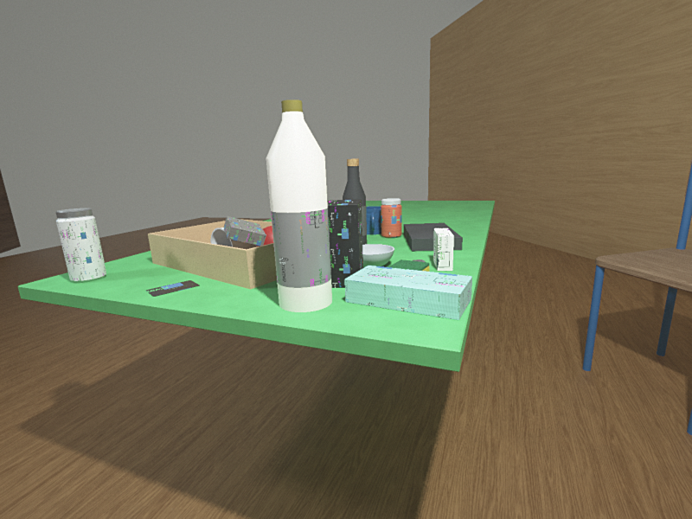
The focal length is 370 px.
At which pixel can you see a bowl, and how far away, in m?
(378,258), 0.769 m

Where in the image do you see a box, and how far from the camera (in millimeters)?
(244,231), 786 millimeters

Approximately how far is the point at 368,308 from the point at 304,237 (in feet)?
0.489

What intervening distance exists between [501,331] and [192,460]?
1.449 m

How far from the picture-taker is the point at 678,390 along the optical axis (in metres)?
1.333

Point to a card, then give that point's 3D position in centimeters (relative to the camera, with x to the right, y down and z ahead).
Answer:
(172, 288), at (-33.5, 5.6, 71.6)

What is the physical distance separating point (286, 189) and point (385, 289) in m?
0.209

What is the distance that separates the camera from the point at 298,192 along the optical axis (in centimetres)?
53.0

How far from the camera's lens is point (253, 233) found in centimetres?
79.5

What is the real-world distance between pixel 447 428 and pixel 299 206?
0.985 meters

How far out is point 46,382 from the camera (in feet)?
5.094

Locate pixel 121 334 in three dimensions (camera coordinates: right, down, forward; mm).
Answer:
(-1203, 401, 1989)

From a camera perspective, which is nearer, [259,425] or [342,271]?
[342,271]

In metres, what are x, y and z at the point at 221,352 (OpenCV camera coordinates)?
(-0.584, 0.438, 1.747)

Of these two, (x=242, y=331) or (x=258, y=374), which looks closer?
(x=242, y=331)

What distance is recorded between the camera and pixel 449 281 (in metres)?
0.565

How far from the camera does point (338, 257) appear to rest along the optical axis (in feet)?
2.183

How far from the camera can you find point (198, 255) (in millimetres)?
781

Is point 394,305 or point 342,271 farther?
point 342,271

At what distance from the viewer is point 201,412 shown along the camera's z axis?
1.323 metres
